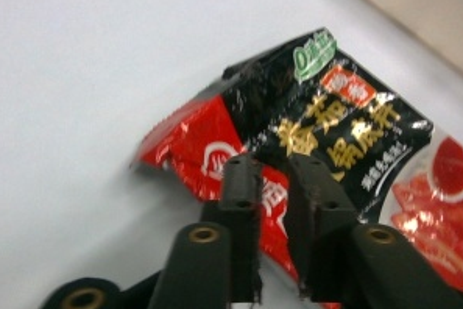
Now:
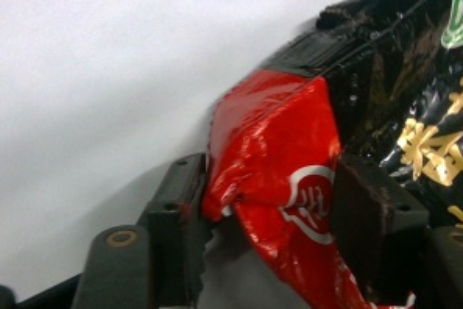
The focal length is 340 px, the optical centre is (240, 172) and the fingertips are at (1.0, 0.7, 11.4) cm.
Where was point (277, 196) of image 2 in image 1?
[197, 159]
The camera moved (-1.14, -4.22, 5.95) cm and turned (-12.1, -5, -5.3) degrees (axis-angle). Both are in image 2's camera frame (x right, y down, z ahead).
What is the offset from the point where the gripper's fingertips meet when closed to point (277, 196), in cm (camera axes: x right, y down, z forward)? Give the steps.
Same point in image 1: (197, 159)
Lens distortion: small
Without the rotation = (197, 159) rotated by (12.1, 5, 5.3) degrees = (231, 83)
Shift in y = 83 - 196 = -113 px
Pixels from centre = 83 - 172 = -89 px
Depth = (focal length * move down - pixels from centre * move ahead) / shift = (340 * (-4.22) - (-89) * 5.95) / (-113) = (-1434.8 - (-529.55)) / (-113) = -905.25 / (-113) = 8.0 cm
Right of the camera = (x - centre x) * depth / focal length = (277 - 240) * 8.0 / 340 = 0.9 cm
Down from the camera = (y - centre y) * depth / focal length = (196 - 172) * 8.0 / 340 = 0.6 cm
Offset = (right, down, depth) - fingertips = (0.9, 0.6, 8.0) - (1.0, 0.7, 11.4) = (-0.1, -0.1, -3.4) cm
Would closing now pinch that exact spot? maybe
